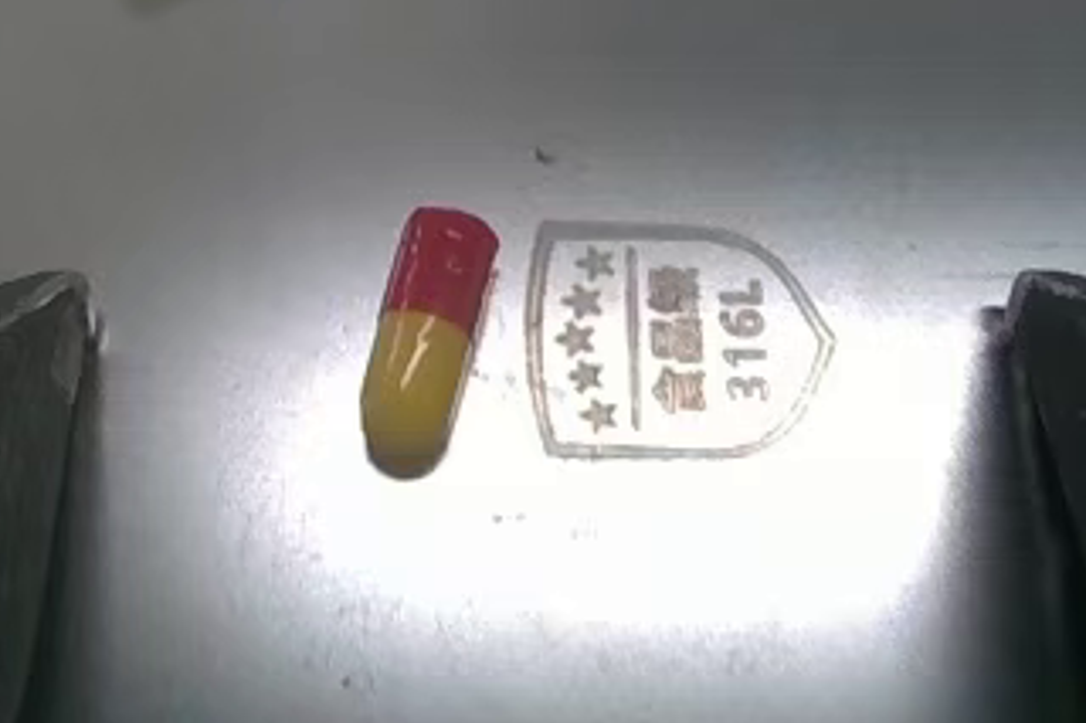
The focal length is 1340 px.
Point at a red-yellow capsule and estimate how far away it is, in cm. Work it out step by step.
Location: (446, 252)
Edge pixels: (390, 473), (455, 213)
Size in pixels = √((455 - 390)² + (473 - 213)²) = 268 px
True size ≈ 2.0 cm
Distance from the camera = focal length × true size / size in pixels = 1340 × 2.0 / 268 = 10.0 cm
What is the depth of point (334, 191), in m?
0.109
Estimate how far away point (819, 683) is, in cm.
9.0
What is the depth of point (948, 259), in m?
0.105
